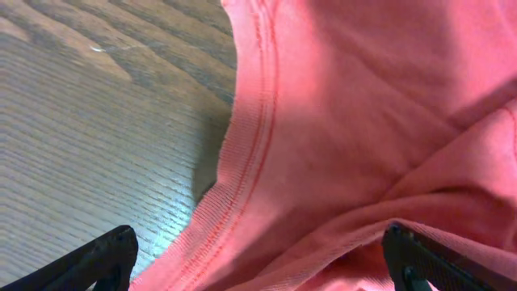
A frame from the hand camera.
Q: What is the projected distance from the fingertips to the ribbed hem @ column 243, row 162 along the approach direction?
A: About 48 millimeters
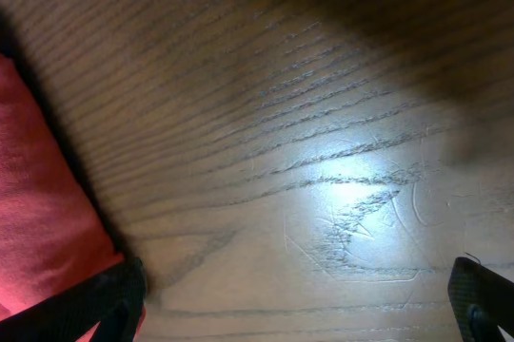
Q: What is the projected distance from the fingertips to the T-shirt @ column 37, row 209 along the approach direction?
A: About 55 millimeters
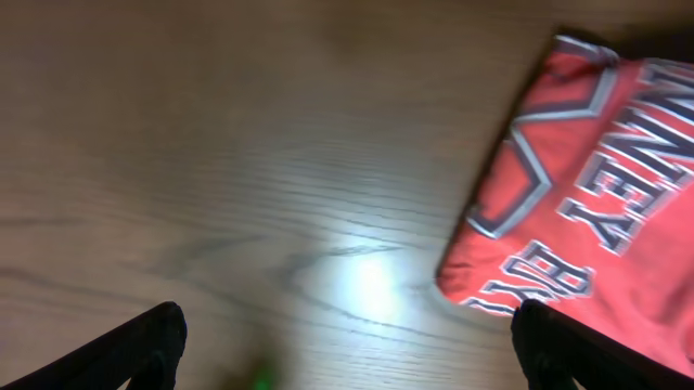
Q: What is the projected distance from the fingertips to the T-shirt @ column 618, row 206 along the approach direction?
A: About 102 millimeters
